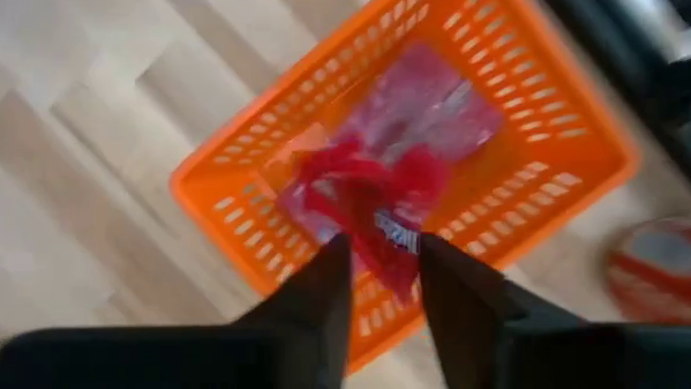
Moving straight along its axis, the tool tip reaches the level of the orange basket located at <554, 149> after 7.2 cm.
To grasp the orange basket located at <554, 149>, the jaws have to slide right.
